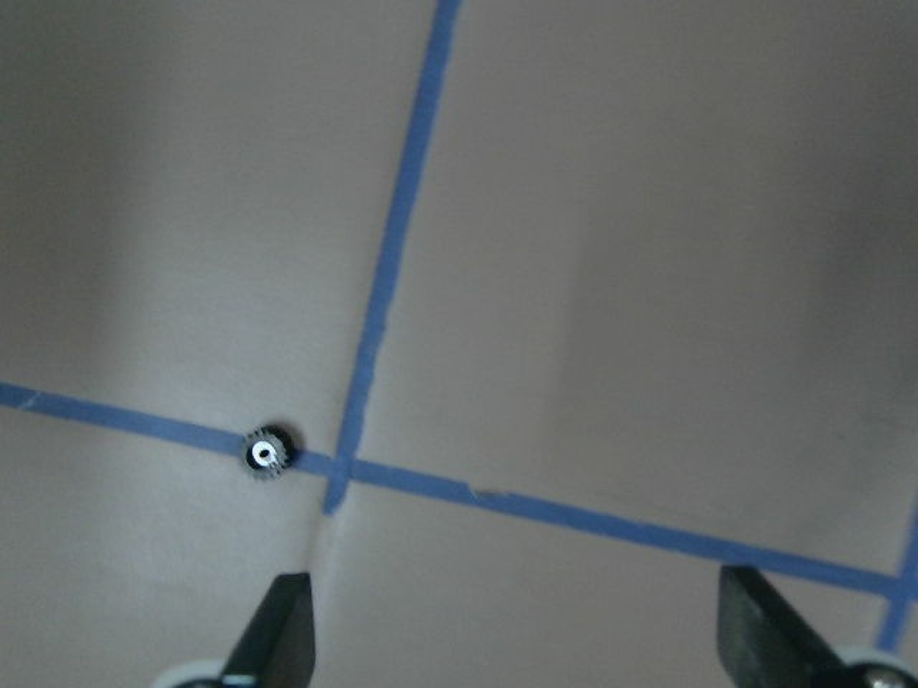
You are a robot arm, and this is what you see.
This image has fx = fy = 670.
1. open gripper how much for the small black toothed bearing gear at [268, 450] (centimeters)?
approx. 2.3 cm
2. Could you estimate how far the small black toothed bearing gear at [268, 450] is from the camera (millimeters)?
approx. 286 mm
